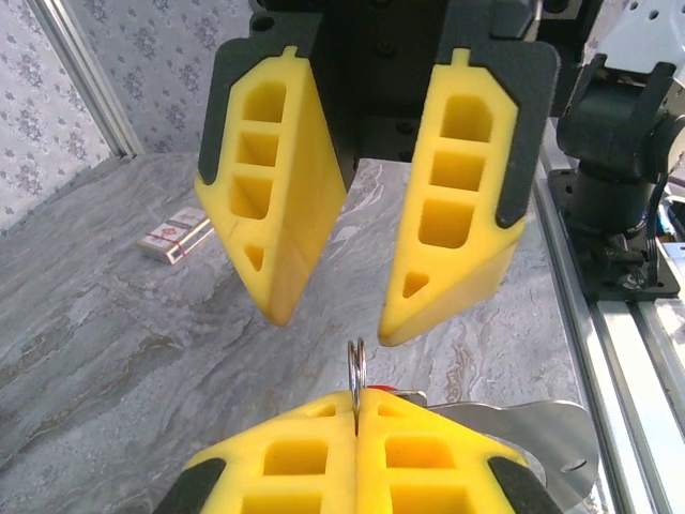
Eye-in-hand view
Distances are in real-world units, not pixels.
### Can you measure pixel (340,489) to pixel (529,49)?
The direct distance between pixel (340,489) and pixel (529,49) works out to 9.2 centimetres.

### What's the z-distance of pixel (369,104) from the camera?
Pixel (369,104) lies at roughly 13.7 centimetres from the camera.

### I need to know: is pixel (621,446) nearer the camera than pixel (543,79) is? (yes/no)
no

### Estimate depth: pixel (239,120).
The camera's distance to pixel (239,120) comes out to 10.3 centimetres.

### From the camera's point of view, which is nearer: pixel (340,489) or pixel (532,209)?
Checking pixel (340,489) against pixel (532,209), the one with less depth is pixel (340,489).

### Range to pixel (529,49)?
In camera coordinates, pixel (529,49) has a depth of 8.9 centimetres.

### What's the 3D distance pixel (621,446) to pixel (239,120)?
In the real scene, pixel (621,446) and pixel (239,120) are separated by 29.3 centimetres, point to point.

